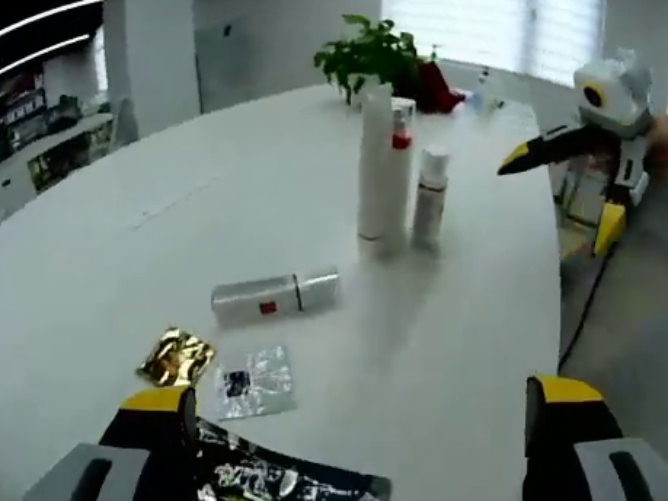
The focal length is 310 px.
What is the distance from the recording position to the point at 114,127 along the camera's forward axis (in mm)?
1314

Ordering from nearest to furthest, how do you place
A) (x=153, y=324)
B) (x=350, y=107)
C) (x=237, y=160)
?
(x=153, y=324) → (x=237, y=160) → (x=350, y=107)

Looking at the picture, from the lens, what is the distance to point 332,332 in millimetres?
271

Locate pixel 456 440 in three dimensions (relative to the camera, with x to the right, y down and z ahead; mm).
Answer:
(86, 140, 182)

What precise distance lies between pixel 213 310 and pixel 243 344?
4.2 centimetres

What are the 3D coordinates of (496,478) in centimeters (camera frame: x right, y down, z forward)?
(11.1, 16.3, 15.1)

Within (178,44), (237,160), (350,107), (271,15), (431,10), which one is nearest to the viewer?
(237,160)

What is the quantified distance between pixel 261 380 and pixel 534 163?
352 mm

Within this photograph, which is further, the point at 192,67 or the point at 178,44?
the point at 192,67

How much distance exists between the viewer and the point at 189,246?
380 mm

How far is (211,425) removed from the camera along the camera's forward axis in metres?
0.197

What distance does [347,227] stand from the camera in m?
0.404

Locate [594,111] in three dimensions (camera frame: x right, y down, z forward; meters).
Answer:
(0.250, -0.135, 0.196)

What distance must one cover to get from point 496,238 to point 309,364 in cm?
29.7

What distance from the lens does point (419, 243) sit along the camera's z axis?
359 mm

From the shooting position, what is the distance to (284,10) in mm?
2294

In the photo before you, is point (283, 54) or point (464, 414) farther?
point (283, 54)

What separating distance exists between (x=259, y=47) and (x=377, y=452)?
3.407 meters

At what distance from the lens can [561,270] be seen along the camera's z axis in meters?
0.322

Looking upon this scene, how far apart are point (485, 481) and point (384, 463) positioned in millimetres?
75

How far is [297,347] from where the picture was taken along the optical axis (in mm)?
260

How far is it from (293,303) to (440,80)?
1.049 meters

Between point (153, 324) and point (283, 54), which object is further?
point (283, 54)
